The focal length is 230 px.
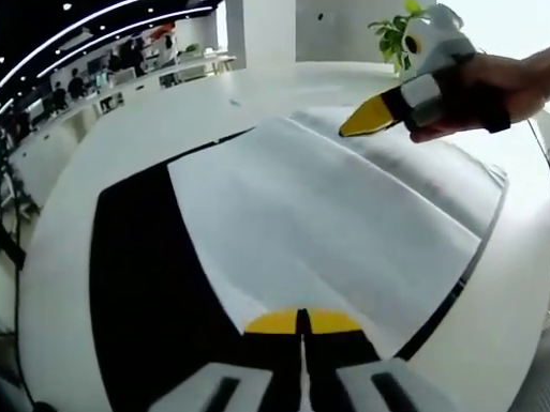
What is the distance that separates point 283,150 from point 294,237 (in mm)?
126

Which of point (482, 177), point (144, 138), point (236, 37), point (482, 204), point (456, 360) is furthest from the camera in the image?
point (236, 37)

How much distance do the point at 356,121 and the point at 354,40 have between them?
121.18 inches

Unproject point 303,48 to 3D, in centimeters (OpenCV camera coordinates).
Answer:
(38.8, -252.2, 296.0)

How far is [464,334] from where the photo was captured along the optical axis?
0.284 ft

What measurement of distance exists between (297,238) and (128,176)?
252 millimetres

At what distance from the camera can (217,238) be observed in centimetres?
17.0

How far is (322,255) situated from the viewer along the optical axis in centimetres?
14.8

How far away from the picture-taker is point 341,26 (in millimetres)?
2242

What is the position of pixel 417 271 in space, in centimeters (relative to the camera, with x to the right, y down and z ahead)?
(9.5, 4.5, 12.6)

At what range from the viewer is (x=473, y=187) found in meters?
0.173

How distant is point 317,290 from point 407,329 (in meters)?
0.061

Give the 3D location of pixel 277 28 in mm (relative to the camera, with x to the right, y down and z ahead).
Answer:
(-49, -2239, 2206)

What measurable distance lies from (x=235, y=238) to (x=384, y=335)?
0.123 meters

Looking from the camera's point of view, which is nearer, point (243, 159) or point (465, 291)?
point (465, 291)

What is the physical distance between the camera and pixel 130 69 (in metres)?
2.706

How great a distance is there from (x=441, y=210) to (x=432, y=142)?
0.150m

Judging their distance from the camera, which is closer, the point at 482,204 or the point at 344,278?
the point at 344,278

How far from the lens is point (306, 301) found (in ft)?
0.411

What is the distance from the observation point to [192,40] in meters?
4.909

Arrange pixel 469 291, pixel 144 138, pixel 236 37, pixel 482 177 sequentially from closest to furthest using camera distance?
pixel 469 291
pixel 482 177
pixel 144 138
pixel 236 37

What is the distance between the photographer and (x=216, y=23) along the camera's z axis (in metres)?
4.868

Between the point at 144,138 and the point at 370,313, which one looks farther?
the point at 144,138
